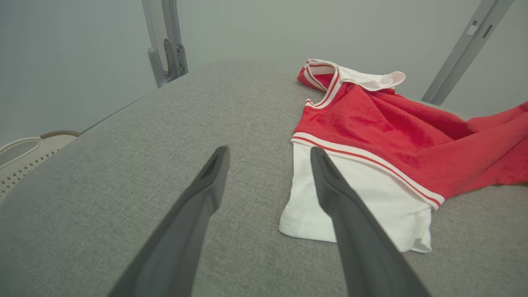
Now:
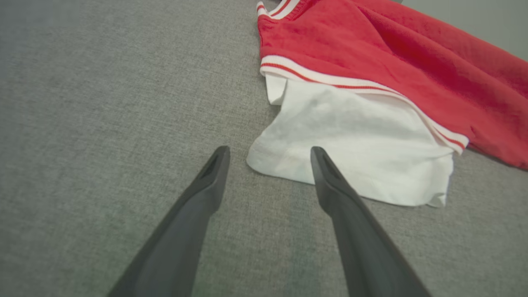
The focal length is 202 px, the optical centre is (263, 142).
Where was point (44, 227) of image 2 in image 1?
[232, 257]
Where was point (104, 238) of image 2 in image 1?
[265, 269]
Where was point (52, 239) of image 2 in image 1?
[237, 265]
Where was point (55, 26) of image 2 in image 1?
[219, 129]
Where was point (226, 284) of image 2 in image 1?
out of view
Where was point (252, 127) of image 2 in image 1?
hidden
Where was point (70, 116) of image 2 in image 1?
[239, 190]
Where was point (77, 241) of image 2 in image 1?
[250, 268]
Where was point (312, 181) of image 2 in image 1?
hidden
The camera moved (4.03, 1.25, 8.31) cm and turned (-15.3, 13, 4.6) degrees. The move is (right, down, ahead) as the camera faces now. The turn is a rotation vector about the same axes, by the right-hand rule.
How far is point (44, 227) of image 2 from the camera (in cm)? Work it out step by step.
Match in image 1: (232, 257)
Lens distortion: too large to triangulate
Estimated depth ≈ 8.1 cm
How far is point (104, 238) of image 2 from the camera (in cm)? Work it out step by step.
Match in image 1: (265, 269)
Lens distortion: too large to triangulate
Estimated depth ≈ 8.4 cm
